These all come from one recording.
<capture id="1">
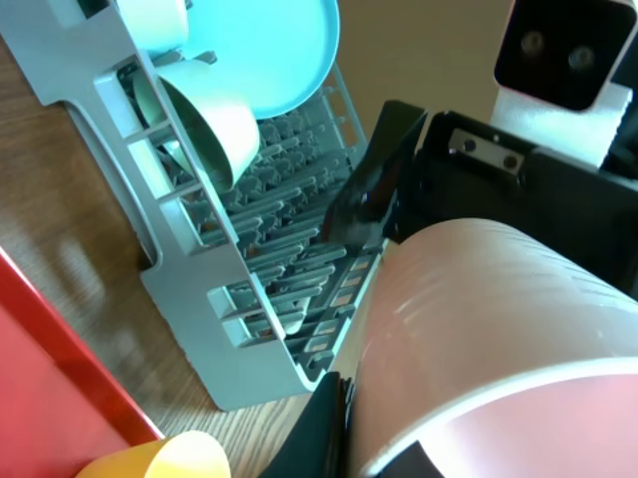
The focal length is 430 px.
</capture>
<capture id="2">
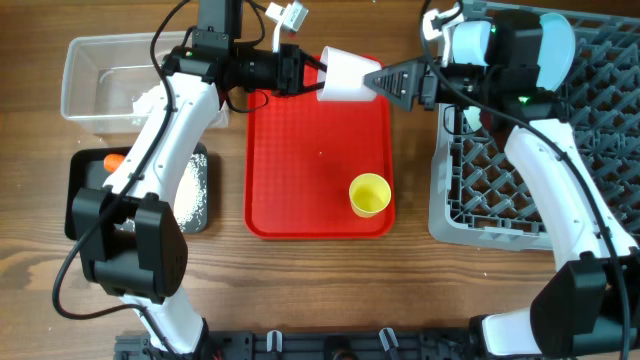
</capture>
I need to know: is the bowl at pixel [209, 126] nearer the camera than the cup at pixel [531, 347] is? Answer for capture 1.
No
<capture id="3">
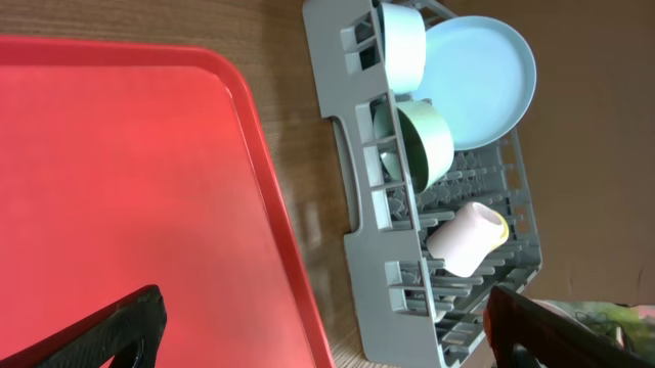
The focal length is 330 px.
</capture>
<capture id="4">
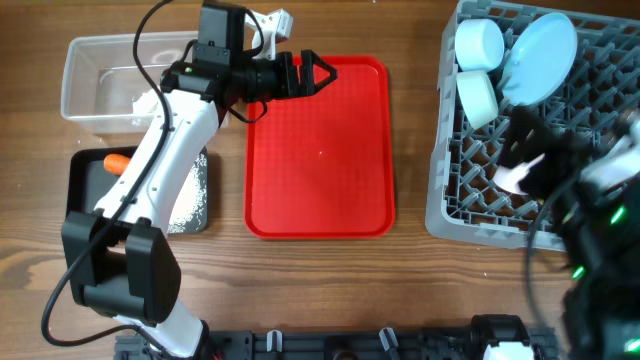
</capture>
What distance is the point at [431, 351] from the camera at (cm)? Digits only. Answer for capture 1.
6.4
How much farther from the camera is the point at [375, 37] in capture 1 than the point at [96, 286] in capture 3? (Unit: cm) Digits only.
52.2
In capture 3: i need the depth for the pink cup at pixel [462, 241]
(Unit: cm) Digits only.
42.7
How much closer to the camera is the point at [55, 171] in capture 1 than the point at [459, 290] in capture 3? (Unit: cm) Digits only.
8.6
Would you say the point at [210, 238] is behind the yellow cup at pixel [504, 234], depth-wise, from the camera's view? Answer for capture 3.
No
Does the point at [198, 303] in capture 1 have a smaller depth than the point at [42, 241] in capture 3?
No
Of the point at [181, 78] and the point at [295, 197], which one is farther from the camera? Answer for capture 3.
point at [295, 197]
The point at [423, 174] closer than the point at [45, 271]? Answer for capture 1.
Yes
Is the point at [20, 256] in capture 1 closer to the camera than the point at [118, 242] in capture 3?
No
